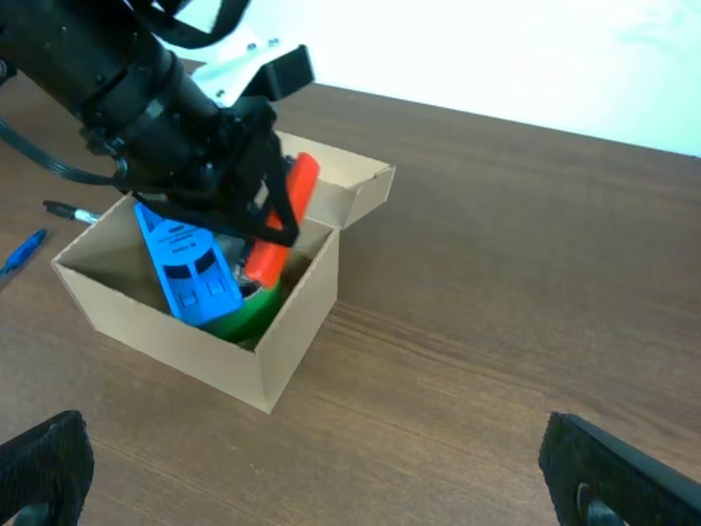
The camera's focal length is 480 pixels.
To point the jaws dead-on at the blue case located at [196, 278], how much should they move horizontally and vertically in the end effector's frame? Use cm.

10.0 centimetres left; 9.7 centimetres down

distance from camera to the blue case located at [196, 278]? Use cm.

37.6 centimetres

